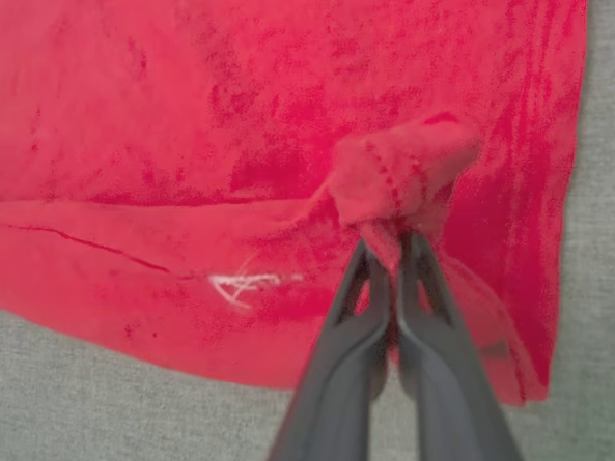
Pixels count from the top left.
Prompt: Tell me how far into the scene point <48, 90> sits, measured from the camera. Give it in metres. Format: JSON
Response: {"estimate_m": 0.26}

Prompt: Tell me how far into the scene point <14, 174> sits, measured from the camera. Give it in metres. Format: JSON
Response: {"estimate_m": 0.25}

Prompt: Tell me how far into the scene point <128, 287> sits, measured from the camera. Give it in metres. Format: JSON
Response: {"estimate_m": 0.19}

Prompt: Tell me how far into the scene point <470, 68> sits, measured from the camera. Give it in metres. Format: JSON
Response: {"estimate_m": 0.15}

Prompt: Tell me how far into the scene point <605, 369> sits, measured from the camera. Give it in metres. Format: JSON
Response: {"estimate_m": 0.12}

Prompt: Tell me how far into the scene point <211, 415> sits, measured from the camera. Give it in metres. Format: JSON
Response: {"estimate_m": 0.18}

